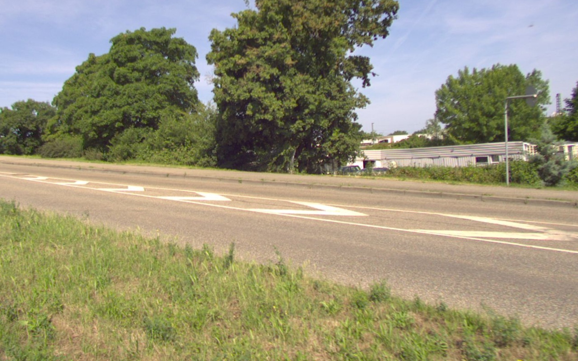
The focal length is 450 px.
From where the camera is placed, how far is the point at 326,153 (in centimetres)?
2442

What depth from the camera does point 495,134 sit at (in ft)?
160

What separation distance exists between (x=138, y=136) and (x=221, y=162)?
33.3 feet

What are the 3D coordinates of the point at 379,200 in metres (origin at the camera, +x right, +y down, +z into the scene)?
(2.29, 0.49, 12.19)

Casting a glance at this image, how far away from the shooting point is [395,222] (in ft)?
28.1

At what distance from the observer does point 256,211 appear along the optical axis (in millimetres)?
9411

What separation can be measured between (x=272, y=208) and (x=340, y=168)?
37.4 ft

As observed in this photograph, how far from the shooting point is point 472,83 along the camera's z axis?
48244 millimetres

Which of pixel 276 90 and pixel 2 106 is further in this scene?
pixel 2 106

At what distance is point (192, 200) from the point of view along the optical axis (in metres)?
10.9

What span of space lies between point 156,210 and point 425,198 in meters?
7.52

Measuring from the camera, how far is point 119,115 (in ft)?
99.4

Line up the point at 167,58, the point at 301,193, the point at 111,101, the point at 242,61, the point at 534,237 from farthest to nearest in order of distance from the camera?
the point at 167,58, the point at 111,101, the point at 242,61, the point at 301,193, the point at 534,237

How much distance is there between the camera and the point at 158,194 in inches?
467

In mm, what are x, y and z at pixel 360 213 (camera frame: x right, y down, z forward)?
(1420, 643, 9625)

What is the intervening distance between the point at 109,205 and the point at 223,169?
38.8 ft

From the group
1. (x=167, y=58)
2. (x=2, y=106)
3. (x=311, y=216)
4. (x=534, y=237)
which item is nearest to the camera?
(x=534, y=237)

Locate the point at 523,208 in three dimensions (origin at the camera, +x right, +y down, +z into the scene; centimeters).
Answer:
(537, 59, 1147)

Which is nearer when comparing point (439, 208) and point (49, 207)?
point (49, 207)

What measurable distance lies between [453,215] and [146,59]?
27.5 meters

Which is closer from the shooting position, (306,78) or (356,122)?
(306,78)

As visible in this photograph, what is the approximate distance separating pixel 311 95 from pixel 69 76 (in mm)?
28240

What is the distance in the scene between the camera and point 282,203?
10.9 m
